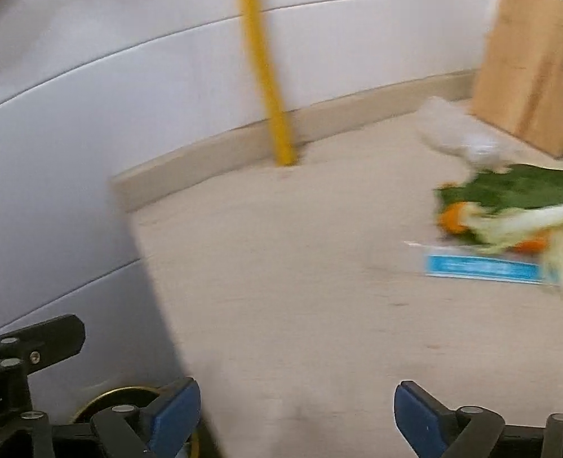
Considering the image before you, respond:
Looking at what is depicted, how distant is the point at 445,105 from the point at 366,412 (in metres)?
0.331

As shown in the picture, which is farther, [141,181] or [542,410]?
[141,181]

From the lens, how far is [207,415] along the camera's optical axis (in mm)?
239

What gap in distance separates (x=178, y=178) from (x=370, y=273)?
0.784ft

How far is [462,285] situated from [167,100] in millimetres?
329

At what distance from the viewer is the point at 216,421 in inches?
9.24

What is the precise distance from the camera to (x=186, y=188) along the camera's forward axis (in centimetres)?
45.4

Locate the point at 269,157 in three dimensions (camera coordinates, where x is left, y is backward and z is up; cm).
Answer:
(1.4, -48.0, 8.2)

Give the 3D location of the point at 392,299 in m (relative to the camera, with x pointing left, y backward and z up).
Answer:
(-0.079, -0.291, -0.049)

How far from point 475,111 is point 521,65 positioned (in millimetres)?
106

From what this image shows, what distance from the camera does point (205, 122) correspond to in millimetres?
445

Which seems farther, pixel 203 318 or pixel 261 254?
pixel 261 254

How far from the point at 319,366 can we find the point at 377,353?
0.125 feet

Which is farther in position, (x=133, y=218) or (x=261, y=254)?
(x=133, y=218)

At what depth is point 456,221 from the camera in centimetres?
31.7

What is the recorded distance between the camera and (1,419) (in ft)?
0.291

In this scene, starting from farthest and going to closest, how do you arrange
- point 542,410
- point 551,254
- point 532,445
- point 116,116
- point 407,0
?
point 407,0 > point 116,116 > point 551,254 > point 542,410 > point 532,445

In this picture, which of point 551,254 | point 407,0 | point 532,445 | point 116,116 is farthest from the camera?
point 407,0

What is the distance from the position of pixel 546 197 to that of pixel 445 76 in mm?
306

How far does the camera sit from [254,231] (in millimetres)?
375

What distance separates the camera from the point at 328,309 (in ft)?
0.957

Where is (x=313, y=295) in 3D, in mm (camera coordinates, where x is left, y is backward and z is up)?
(-23, -305, -49)

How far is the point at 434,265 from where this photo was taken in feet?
1.011
